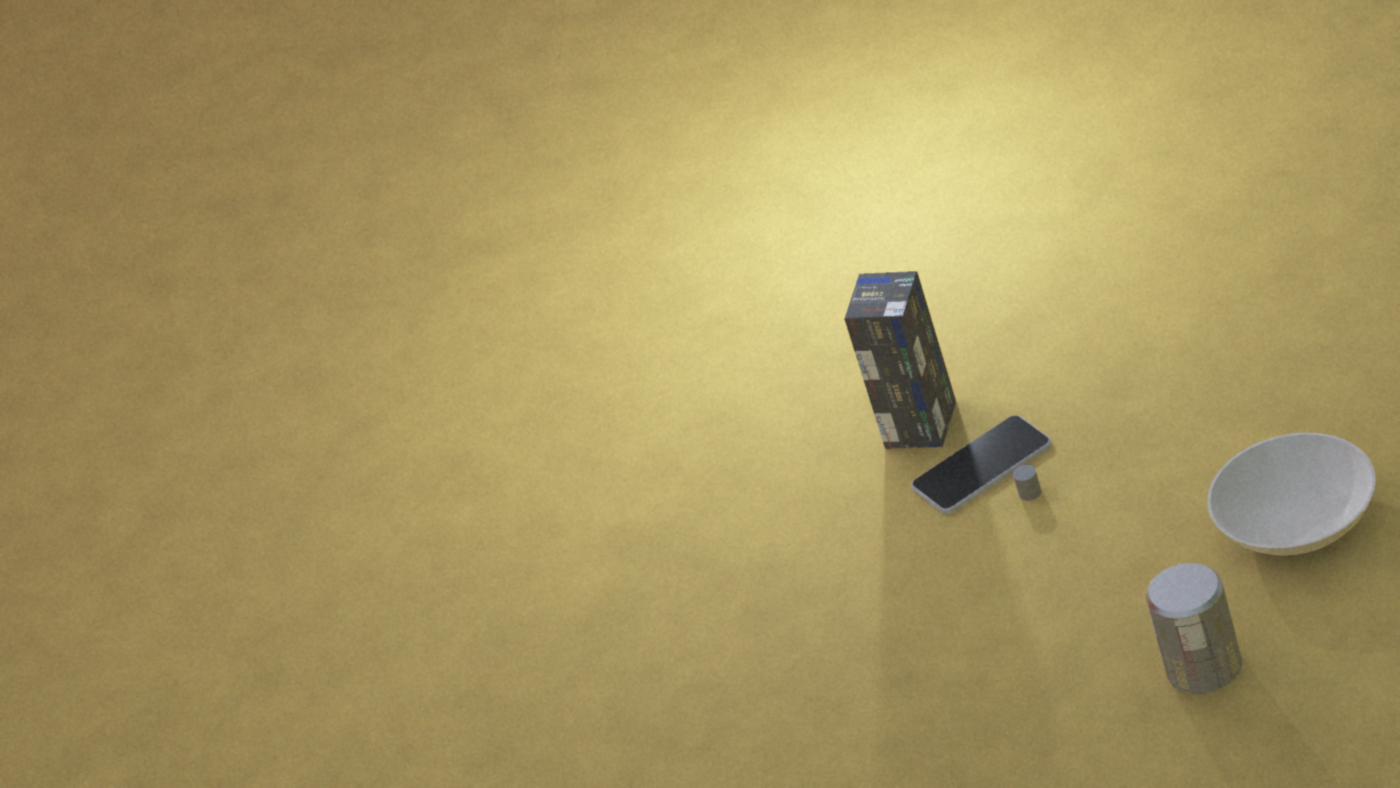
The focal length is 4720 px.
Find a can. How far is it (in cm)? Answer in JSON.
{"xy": [1194, 628], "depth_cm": 444.2}
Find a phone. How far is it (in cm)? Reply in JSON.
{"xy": [981, 464], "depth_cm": 482.7}
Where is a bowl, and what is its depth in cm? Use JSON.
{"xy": [1292, 493], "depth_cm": 467.7}
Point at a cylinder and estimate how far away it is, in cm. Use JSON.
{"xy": [1027, 482], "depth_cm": 476.2}
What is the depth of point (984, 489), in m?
4.80
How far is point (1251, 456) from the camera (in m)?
4.69
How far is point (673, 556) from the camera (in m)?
4.86
